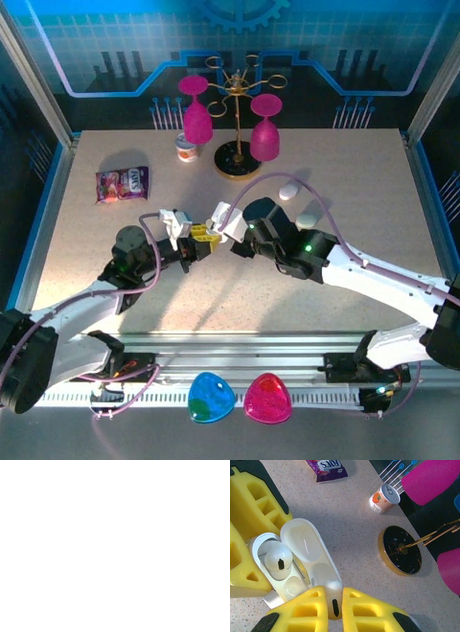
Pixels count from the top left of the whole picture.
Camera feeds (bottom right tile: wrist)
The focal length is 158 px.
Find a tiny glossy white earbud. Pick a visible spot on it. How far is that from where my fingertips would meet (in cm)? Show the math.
Where the fingertips would meet: pixel (335, 595), depth: about 9.3 cm
Tiny glossy white earbud: pixel (333, 601), depth: about 8.5 cm
Ahead = object depth - fingertip depth = 8.5 - 9.3 = -0.8 cm
Right of the fingertips: about -0.1 cm
Down from the fingertips: about 0.0 cm
Total distance = sqrt(ahead^2 + right^2 + down^2) = sqrt((-0.8)^2 + (-0.1)^2 + 0.0^2) = 0.8 cm
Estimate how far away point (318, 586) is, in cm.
8.9
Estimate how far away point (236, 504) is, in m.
0.091
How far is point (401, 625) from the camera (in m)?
0.054
